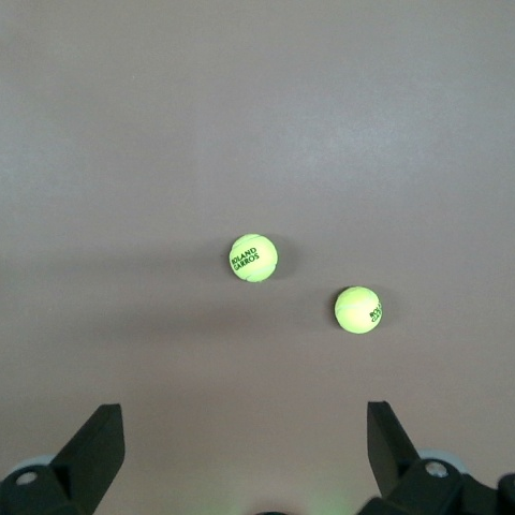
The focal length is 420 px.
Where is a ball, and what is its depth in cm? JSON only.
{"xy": [252, 254], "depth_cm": 58.5}
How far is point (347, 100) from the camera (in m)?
0.59
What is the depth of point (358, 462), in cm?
69.9
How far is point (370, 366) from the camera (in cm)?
66.7
